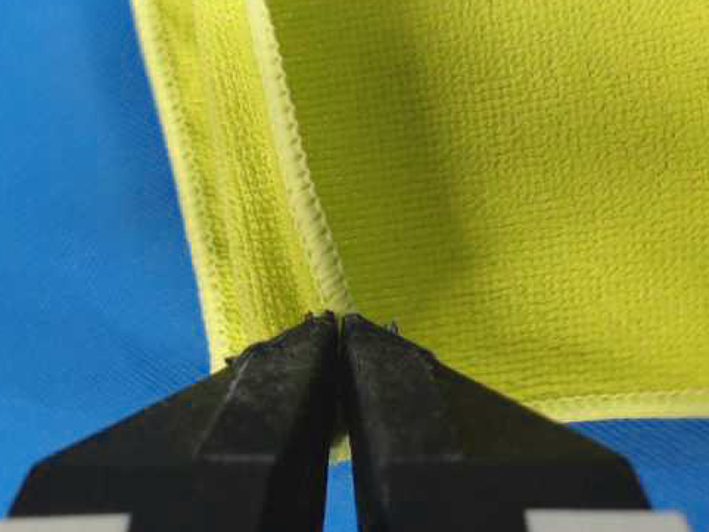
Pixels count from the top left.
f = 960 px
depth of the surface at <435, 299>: 19.4 centimetres
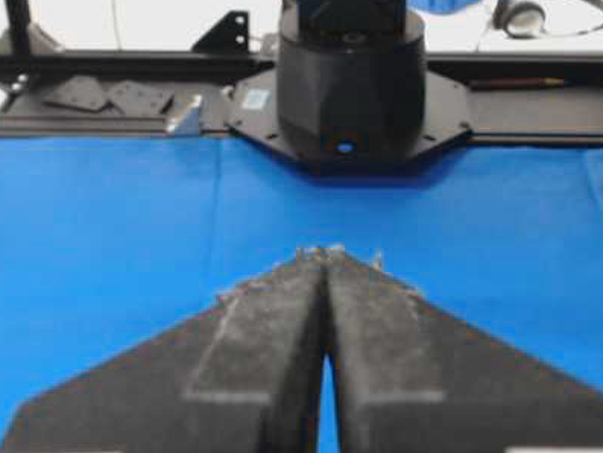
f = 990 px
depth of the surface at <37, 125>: 89.2 centimetres
